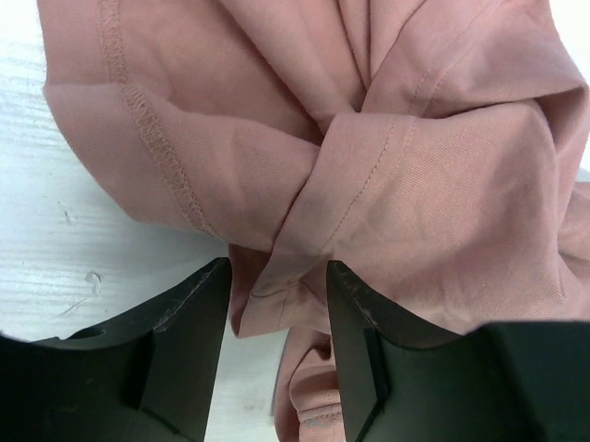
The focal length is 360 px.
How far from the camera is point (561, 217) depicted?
0.14 m

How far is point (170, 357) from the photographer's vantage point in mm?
78

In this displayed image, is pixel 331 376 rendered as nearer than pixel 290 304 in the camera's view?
No

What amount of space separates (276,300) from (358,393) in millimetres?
77

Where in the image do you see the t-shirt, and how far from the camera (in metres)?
(388, 183), 0.125 metres

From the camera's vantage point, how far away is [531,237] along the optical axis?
0.407ft

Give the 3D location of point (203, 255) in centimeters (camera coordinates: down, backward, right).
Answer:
(1.5, -15.7, -4.0)

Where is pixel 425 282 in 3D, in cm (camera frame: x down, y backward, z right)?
(2.4, -14.0, 5.0)

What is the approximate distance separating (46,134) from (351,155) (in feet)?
0.35

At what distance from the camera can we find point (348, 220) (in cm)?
13.0

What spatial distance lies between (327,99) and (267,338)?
0.11 meters

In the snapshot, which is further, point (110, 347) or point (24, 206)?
point (24, 206)

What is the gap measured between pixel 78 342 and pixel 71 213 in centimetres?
8.7

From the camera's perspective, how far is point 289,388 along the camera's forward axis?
18.5 centimetres

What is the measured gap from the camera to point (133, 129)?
106mm

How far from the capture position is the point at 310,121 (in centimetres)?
16.0

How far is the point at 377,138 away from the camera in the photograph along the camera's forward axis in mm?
120
